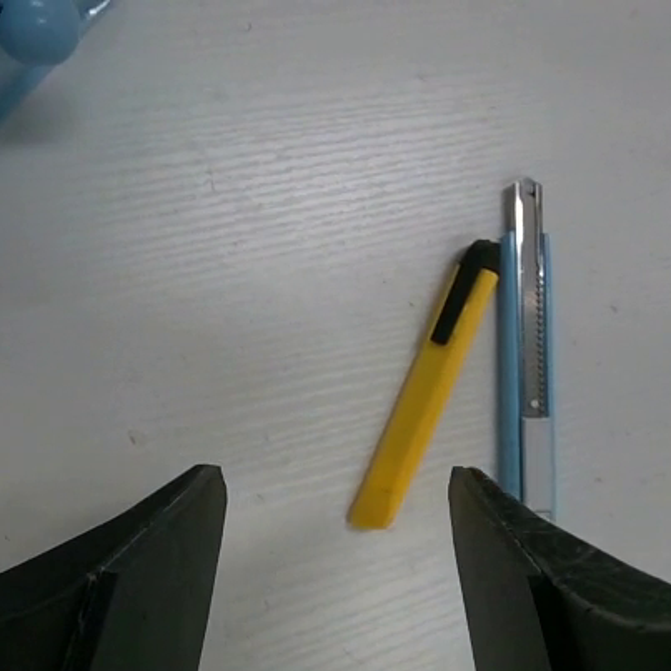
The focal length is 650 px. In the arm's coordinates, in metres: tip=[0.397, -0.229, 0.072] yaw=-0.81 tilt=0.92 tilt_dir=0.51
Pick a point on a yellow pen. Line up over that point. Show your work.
Yellow pen: pixel (443, 350)
Going straight down, the gripper lands at: (286, 459)
Error right in the picture ~ 0.049 m
Error up in the picture ~ 0.034 m
Picture right, in the arm's axes = (cos(yaw), sin(yaw)) = (cos(-0.81), sin(-0.81)) = (0.689, -0.724)
Picture up, in the arm's axes = (-sin(yaw), cos(yaw)) = (0.724, 0.689)
Move = error right * picture right + error up * picture up = 0.049 * (0.689, -0.724) + 0.034 * (0.724, 0.689) = (0.058, -0.012) m
Goal = tip + move = (0.397, -0.229) + (0.058, -0.012) = (0.455, -0.241) m
Length of the move = sqrt(0.058**2 + (-0.012)**2) = 0.059 m
Lined up already (within 0.02 m)? 0.059 >= 0.02, so no
